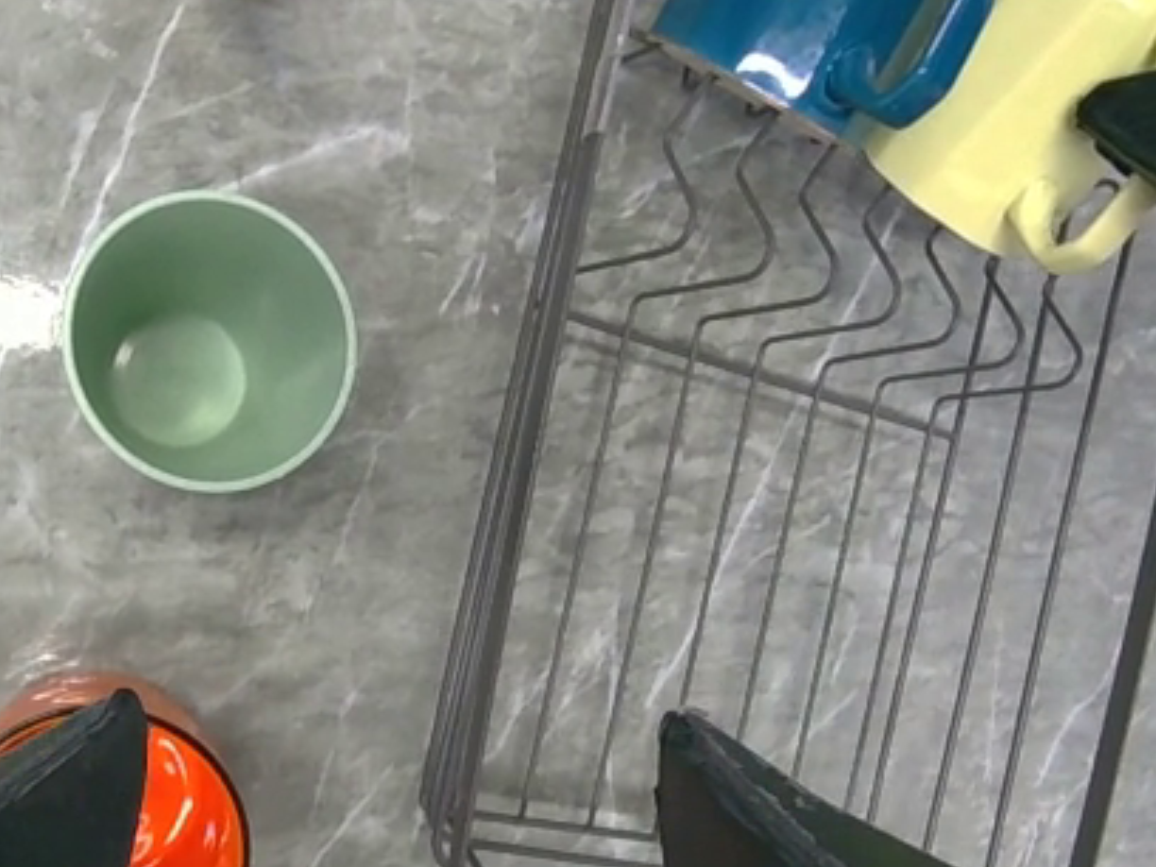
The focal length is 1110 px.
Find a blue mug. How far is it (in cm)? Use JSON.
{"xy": [797, 4], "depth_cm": 34.1}
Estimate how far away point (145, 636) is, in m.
0.40
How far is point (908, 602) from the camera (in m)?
0.51
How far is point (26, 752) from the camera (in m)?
0.12
